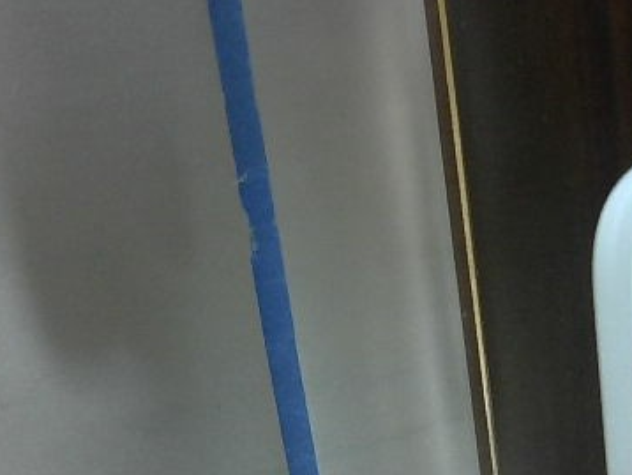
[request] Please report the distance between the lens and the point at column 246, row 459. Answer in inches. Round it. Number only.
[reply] 11
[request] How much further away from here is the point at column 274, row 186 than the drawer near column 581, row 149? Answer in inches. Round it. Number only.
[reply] 3
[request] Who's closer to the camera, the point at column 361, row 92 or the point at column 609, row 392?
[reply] point at column 609, row 392
